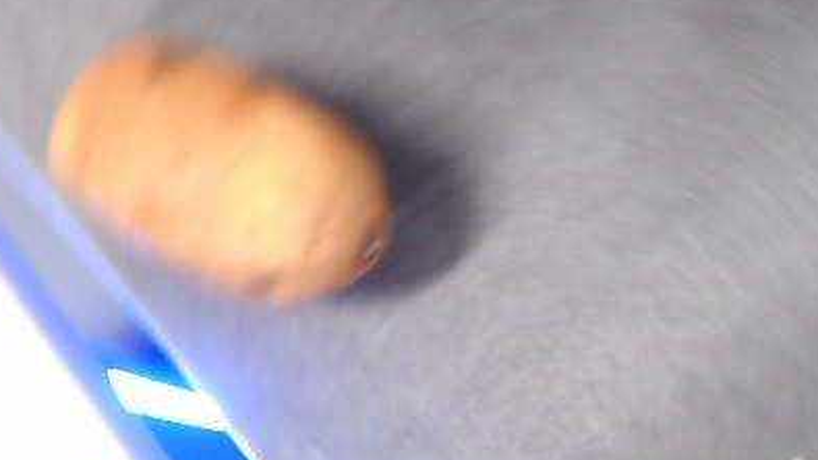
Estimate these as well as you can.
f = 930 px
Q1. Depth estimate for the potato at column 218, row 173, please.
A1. 227mm

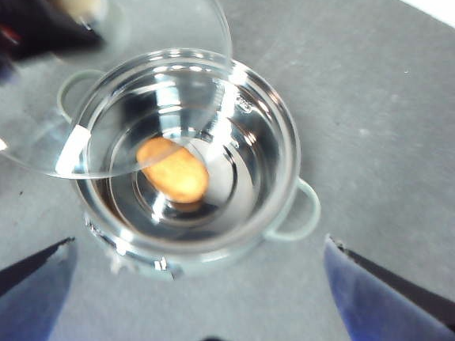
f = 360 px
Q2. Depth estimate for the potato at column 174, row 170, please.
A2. 388mm

